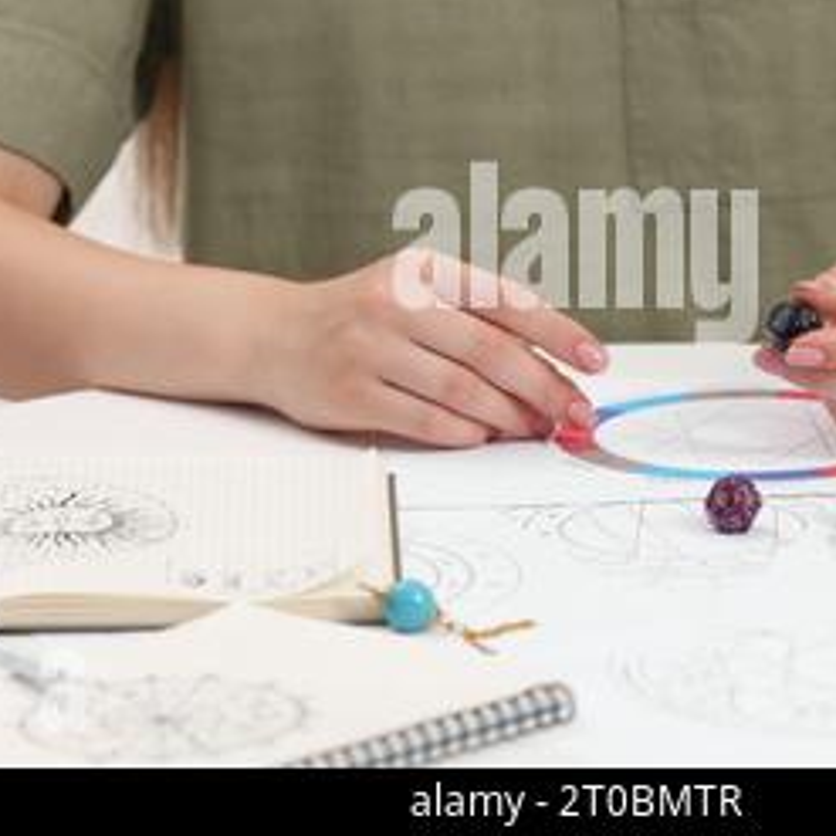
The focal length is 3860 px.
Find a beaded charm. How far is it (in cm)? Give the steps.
Position in the image: (428, 614)
Edges: (367, 590), (529, 627)
Apparent span = sqrt((529 - 367)^2 + (627 - 590)^2) = 166 px
True span: about 6.5 cm
Distance from the camera = focal length * true span / apparent span = 3860 * 6.5 / 166 = 151.1 cm
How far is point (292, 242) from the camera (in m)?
2.146
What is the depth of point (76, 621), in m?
1.514
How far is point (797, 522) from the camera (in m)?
1.643
